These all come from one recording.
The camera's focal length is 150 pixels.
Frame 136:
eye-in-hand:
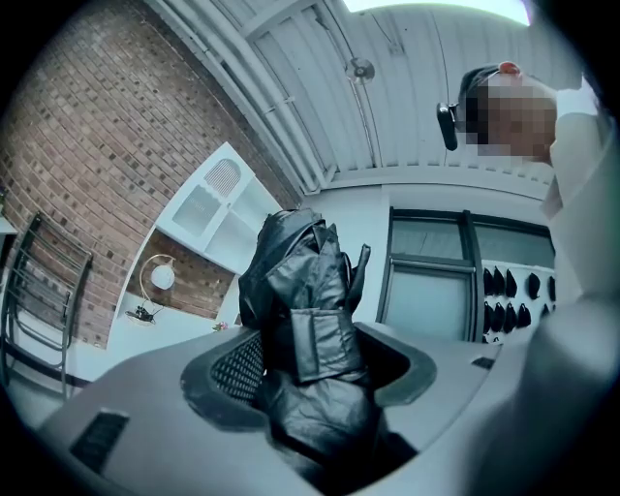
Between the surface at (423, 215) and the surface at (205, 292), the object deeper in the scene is the surface at (423, 215).
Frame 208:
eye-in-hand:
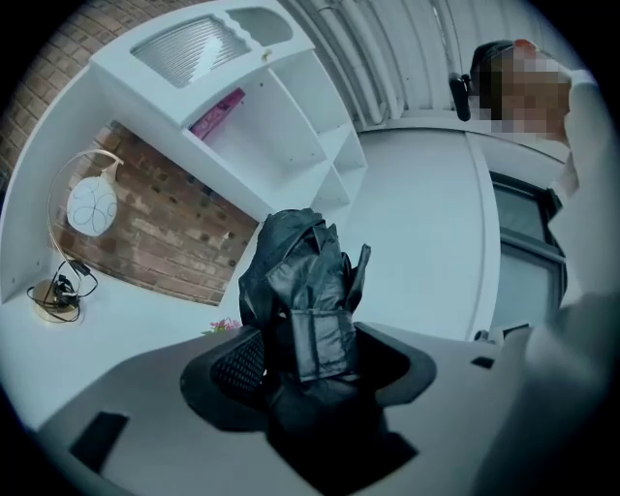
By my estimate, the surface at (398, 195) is 0.85 m from the camera.
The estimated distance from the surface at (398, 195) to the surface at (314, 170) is 0.64 m.
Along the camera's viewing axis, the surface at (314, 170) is 0.56 m out.
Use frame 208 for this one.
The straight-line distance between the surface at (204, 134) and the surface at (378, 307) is 0.98 m.
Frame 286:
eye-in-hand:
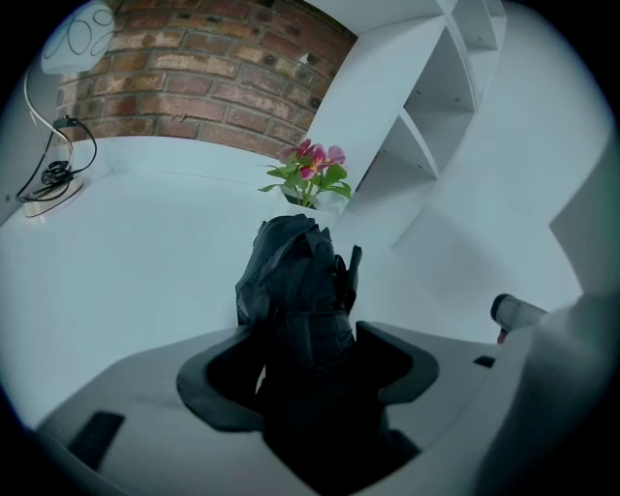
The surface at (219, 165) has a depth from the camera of 0.29 m.
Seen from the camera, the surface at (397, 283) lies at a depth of 0.34 m.
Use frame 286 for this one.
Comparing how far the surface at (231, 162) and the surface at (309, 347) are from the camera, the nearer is the surface at (309, 347).
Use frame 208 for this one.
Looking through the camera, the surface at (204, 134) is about 0.31 m away.
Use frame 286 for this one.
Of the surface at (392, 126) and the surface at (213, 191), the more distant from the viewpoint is the surface at (213, 191).
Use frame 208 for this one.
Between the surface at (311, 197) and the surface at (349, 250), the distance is 0.48 m.
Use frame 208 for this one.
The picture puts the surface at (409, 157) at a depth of 0.91 m.
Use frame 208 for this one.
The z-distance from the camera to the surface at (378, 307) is 0.67 m.
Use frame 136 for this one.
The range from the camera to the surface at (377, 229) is 1.33 m.
